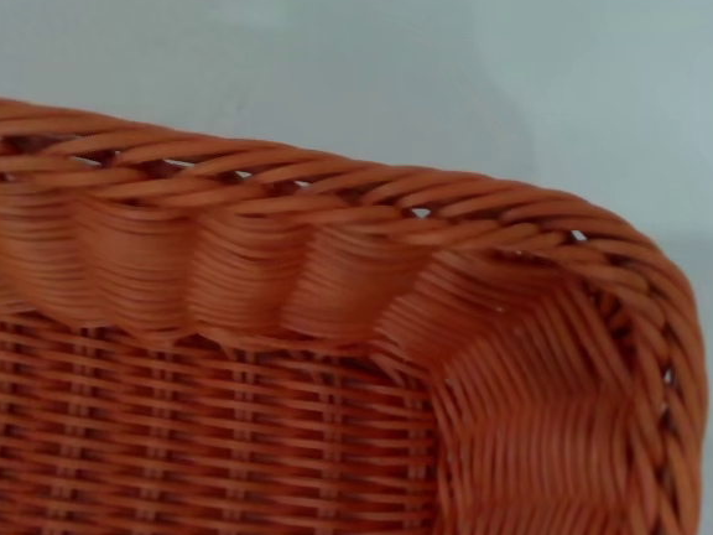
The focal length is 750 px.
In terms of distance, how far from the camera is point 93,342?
8.09 inches

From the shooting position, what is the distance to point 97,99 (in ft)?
0.717

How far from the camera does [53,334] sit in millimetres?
205

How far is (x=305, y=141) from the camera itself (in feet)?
0.750

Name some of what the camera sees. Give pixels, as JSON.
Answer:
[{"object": "basket", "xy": [328, 268]}]

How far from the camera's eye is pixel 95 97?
8.61 inches
